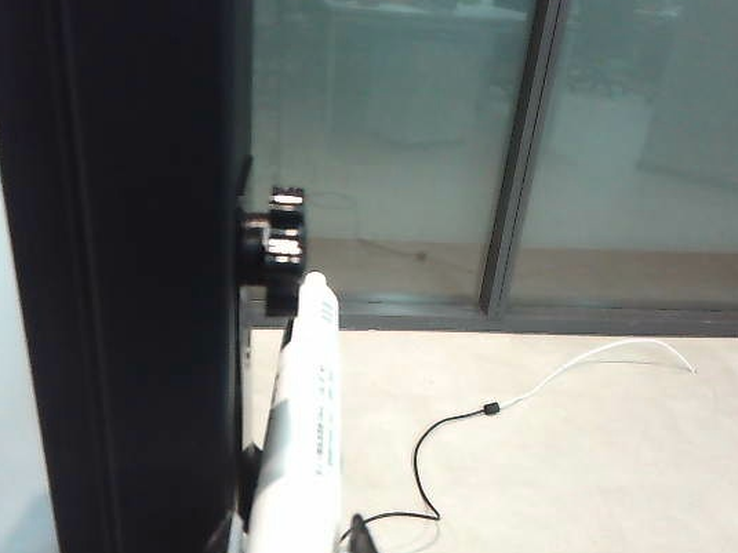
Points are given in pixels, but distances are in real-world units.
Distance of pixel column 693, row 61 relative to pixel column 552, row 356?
87 centimeters

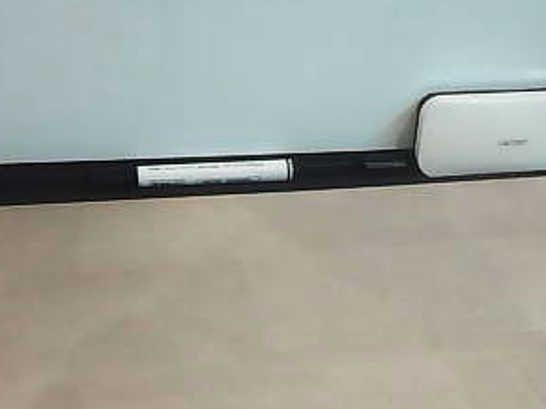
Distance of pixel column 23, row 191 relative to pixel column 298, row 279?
114 centimeters

